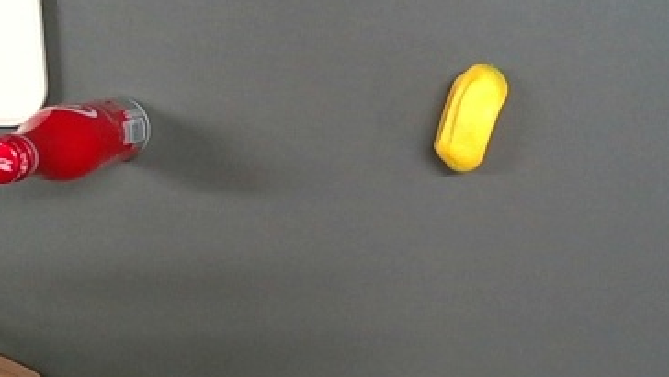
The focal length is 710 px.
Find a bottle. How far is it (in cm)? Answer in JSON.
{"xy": [68, 142], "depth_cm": 46.1}
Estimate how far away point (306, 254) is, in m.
0.601
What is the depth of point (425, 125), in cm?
57.7
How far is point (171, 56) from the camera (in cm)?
57.3
